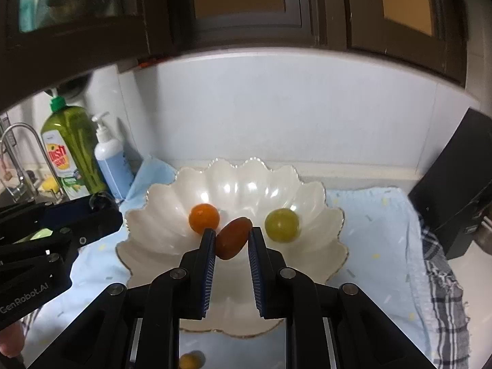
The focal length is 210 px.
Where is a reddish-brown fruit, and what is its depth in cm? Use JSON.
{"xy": [233, 238], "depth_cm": 11.8}
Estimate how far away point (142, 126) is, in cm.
37.0
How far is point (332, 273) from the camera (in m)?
0.18
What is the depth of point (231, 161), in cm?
38.4
